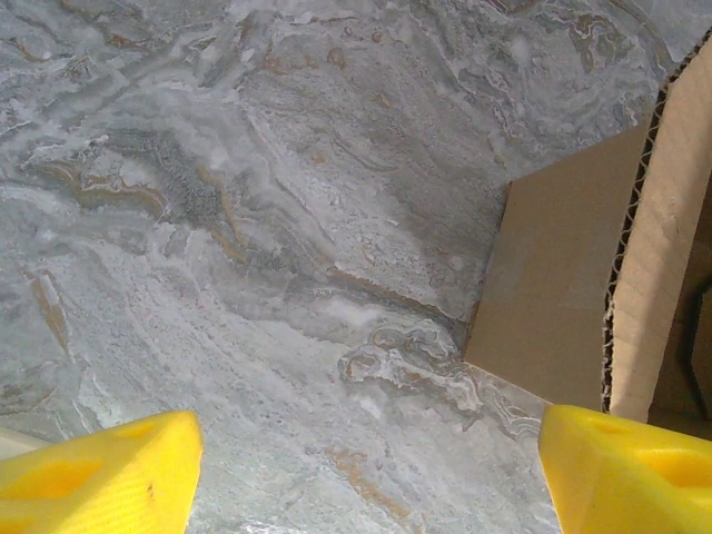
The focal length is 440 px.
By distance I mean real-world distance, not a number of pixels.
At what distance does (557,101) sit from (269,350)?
0.282m

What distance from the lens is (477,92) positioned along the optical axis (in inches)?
12.67

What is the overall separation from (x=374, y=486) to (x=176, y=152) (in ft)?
0.842

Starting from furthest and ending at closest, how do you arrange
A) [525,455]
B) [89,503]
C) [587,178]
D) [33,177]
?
1. [525,455]
2. [33,177]
3. [587,178]
4. [89,503]

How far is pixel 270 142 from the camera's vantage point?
0.969ft

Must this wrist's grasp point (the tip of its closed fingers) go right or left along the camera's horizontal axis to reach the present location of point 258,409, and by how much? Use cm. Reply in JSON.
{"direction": "left", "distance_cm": 6.8}

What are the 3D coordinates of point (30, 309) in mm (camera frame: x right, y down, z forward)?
(-203, 26, 265)

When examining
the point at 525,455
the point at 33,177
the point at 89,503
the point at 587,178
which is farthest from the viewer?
the point at 525,455

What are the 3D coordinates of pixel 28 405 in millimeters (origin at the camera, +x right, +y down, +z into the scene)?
(-201, 83, 261)

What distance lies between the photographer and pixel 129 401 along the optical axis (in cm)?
27.0

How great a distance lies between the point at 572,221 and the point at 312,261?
0.160 m

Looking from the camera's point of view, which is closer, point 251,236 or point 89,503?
point 89,503

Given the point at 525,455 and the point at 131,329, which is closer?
the point at 131,329

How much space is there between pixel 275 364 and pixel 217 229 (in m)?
0.096

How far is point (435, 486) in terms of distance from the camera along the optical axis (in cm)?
29.6

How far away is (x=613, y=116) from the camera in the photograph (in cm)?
33.9

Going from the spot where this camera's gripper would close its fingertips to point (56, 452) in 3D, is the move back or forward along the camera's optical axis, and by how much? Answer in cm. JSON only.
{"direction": "back", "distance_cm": 2.2}

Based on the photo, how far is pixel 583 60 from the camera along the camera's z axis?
1.110 ft

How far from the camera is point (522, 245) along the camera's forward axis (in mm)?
267

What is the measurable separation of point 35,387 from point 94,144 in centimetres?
15.5

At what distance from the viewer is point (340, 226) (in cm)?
29.9

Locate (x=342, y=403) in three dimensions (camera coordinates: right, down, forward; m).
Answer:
(-0.013, 0.090, 0.290)

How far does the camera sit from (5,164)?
10.58 inches

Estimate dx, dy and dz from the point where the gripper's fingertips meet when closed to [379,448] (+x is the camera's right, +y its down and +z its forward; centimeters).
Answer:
(1.1, 8.6, 19.9)

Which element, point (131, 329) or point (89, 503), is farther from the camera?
point (131, 329)

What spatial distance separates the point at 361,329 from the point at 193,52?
0.218 meters

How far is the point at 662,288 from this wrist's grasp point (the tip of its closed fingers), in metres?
0.107
